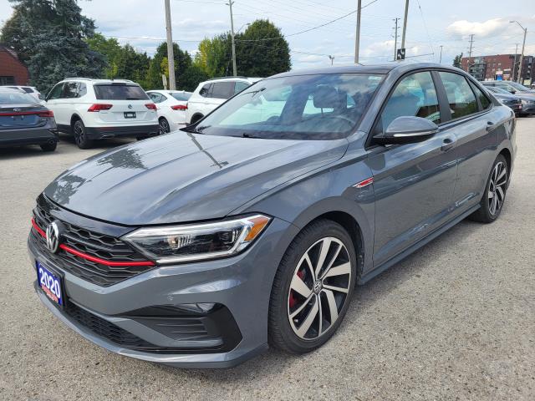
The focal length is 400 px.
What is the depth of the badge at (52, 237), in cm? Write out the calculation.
Opposite edges: (52, 221), (52, 253)
Real size ≈ 14.5 cm
Apparent size = 253 − 221 = 32 px
Depth = focal length × real size / apparent size = 400 × 14.5 / 32 = 181.2 cm
